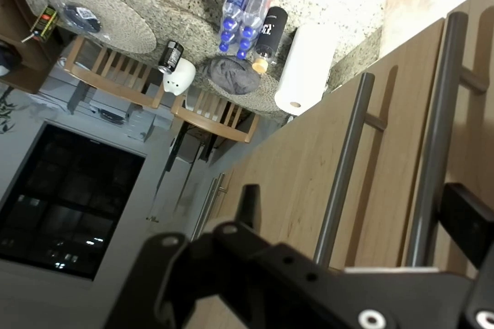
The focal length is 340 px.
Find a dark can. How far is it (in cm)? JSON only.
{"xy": [174, 48], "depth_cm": 128.2}
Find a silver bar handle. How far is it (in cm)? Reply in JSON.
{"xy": [454, 76], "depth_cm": 18.6}
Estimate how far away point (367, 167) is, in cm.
28.0
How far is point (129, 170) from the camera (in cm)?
449.8
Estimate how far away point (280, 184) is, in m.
0.468
